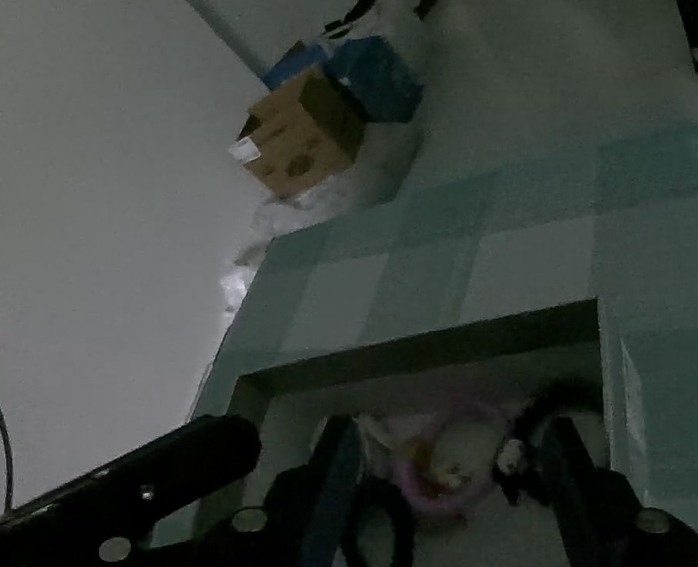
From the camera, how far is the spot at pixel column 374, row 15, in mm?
about 1291mm
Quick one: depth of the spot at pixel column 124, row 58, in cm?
about 99.6cm
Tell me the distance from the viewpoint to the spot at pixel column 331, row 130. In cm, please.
about 110.3cm
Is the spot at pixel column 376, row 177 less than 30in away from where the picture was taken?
no
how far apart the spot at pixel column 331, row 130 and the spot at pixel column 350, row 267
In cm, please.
about 84.3cm
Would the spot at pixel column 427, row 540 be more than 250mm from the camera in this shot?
no
